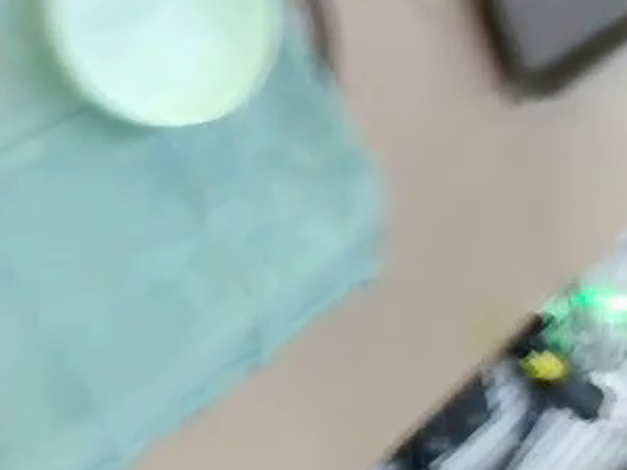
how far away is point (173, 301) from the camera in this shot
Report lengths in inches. About 15.7 in.
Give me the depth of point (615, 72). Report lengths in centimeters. Depth: 68.3 cm.
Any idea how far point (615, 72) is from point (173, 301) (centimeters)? That's roughly 50.1 cm.
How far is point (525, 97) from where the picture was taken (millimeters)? Maybe 596 mm.
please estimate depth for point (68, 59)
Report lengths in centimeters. The camera is 32.1 cm from point (68, 59).
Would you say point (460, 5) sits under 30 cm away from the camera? No.
